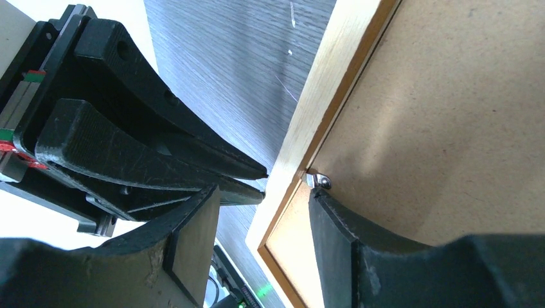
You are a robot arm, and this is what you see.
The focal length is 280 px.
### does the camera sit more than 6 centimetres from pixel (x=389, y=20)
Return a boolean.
true

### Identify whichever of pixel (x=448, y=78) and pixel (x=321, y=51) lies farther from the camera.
pixel (x=321, y=51)

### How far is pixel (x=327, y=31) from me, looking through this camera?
approximately 9.7 centimetres

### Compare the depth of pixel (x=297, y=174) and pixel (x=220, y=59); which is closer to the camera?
pixel (x=297, y=174)

